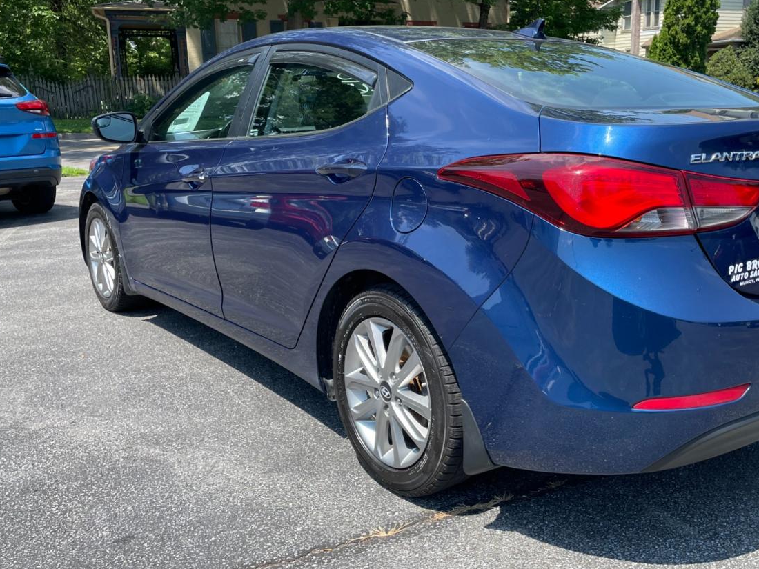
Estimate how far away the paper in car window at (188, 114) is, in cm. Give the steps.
Opposite edges: (209, 91), (167, 133)
Real span ≈ 30.6 cm
Apparent span = √((209 − 167)² + (133 − 91)²) = 59 px
Focal length ≈ 810 px
Distance = focal length × real span ÷ apparent span = 810 × 30.6 ÷ 59 = 420.1 cm
